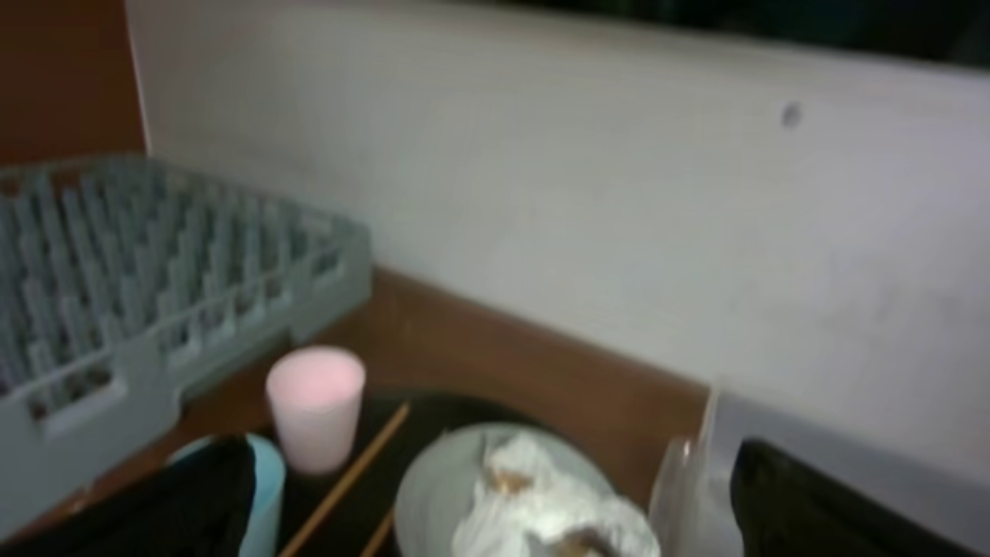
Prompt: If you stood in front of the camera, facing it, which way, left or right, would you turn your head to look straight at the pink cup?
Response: right

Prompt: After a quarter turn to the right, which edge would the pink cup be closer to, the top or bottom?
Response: top

